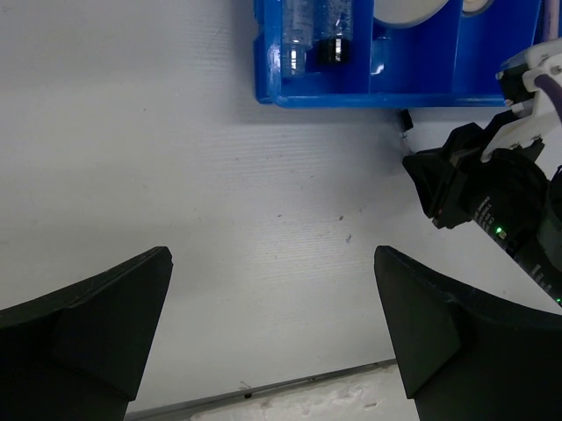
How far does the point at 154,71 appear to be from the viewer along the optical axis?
0.296 metres

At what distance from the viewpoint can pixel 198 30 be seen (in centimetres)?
29.6

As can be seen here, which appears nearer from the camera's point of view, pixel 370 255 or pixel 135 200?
pixel 135 200

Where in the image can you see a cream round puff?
[408, 10]

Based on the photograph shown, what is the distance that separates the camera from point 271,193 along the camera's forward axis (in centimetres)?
35.4

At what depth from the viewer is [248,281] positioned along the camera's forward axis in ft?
1.229

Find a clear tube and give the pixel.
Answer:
(299, 31)

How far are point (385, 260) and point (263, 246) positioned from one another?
240mm

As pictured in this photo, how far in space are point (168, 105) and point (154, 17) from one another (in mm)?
71

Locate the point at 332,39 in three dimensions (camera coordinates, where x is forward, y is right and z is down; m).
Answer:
(0.292, 0.042, -0.151)

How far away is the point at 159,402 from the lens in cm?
38.8

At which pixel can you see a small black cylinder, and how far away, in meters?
[332, 43], 0.294 meters

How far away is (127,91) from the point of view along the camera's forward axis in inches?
11.61

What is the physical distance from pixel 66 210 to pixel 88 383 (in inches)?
10.54

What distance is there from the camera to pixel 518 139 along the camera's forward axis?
247 mm

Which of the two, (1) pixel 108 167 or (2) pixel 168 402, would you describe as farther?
(2) pixel 168 402

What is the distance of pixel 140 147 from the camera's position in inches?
12.20

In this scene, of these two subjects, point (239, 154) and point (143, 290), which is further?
point (239, 154)

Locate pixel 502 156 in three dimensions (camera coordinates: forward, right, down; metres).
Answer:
(0.253, 0.163, -0.044)

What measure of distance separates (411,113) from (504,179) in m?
0.144
